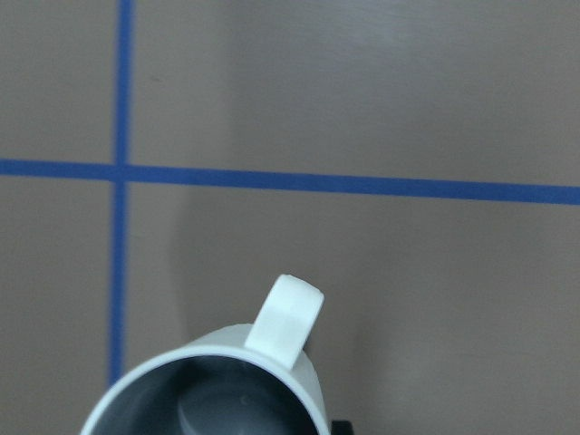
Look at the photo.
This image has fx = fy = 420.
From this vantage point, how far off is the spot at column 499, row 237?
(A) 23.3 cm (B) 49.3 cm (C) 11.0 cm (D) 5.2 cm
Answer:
A
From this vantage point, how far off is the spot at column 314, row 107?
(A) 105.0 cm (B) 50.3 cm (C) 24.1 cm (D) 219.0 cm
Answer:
C
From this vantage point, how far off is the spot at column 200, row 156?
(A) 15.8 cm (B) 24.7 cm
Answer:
B
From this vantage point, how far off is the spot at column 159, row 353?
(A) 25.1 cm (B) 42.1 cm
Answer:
A
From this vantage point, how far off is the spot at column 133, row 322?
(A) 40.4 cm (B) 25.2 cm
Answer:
B
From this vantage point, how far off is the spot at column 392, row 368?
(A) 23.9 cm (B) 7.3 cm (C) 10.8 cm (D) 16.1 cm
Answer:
A
